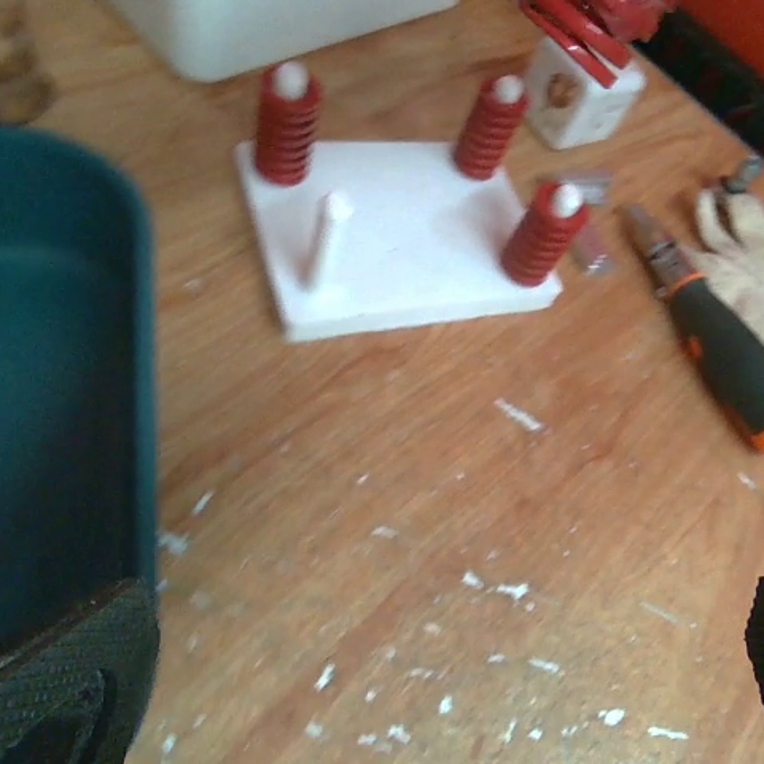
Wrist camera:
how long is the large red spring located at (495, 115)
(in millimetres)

61

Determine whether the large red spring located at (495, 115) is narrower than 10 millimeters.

Nope

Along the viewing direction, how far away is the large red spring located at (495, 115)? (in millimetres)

342

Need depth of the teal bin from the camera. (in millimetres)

278

